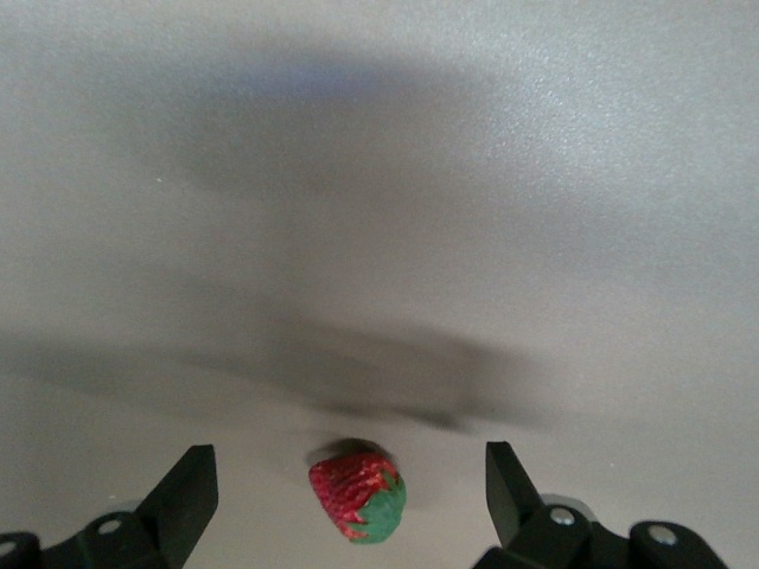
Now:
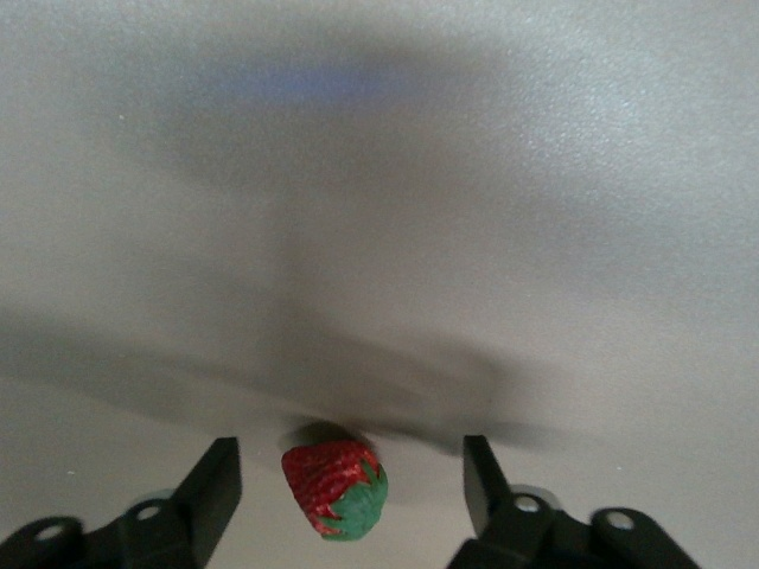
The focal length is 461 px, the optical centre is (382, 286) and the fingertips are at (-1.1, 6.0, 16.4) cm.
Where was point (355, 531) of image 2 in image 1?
[379, 534]
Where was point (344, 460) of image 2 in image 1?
[366, 470]
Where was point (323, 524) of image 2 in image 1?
[351, 529]
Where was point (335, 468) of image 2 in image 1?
[359, 478]
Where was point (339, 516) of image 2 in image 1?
[365, 521]
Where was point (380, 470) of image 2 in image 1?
[398, 477]
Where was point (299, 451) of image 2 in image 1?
[324, 465]
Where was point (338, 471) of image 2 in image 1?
[362, 480]
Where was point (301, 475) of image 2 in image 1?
[328, 487]
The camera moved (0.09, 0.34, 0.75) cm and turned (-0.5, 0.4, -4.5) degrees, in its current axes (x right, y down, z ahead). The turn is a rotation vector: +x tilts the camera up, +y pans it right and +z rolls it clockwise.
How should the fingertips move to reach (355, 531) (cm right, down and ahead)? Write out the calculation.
In image 1: (379, 534)
Lens distortion: small
Corrected for the turn = (379, 534) rotated by (0.5, -0.4, 4.5) degrees = (357, 528)
Parallax in y = 528 - 531 = -3 px, too small to triangulate
Depth by eye ≈ 14.7 cm
Right of the camera = (x - centre x) · depth / focal length = (355 - 382) · 14.7 / 461 = -0.9 cm
Down from the camera = (y - centre y) · depth / focal length = (531 - 286) · 14.7 / 461 = 7.8 cm
From the fingertips = (right, down, depth) - fingertips = (-0.9, 7.8, 14.7) - (-1.1, 6.0, 16.4) = (0.2, 1.8, -1.7) cm
Between the fingers? maybe
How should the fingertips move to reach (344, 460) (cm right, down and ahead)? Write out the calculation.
In image 1: (366, 470)
Lens distortion: small
Corrected for the turn = (366, 470) rotated by (0.5, -0.4, 4.5) degrees = (349, 463)
Parallax in x = 349 - 344 = 5 px, too small to triangulate
Depth by eye ≈ 15.3 cm
Right of the camera = (x - centre x) · depth / focal length = (344 - 382) · 15.3 / 461 = -1.3 cm
Down from the camera = (y - centre y) · depth / focal length = (460 - 286) · 15.3 / 461 = 5.8 cm
From the fingertips = (right, down, depth) - fingertips = (-1.3, 5.8, 15.3) - (-1.1, 6.0, 16.4) = (-0.2, -0.2, -1.1) cm
Between the fingers? yes
